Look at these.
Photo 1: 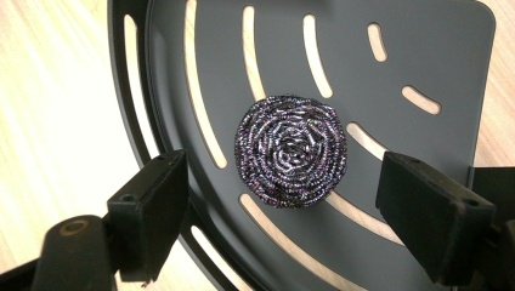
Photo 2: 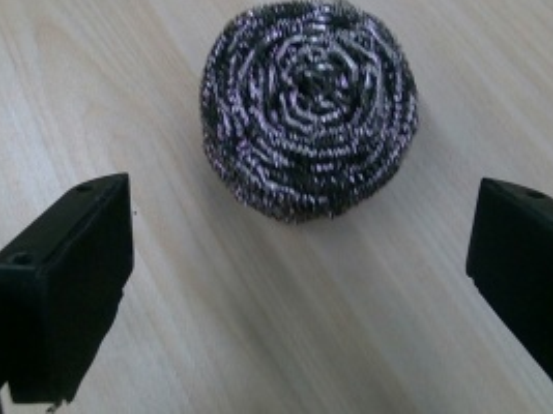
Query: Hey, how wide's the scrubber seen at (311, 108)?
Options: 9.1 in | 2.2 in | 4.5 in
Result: 2.2 in
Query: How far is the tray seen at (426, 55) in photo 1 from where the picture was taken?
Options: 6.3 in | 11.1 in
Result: 6.3 in
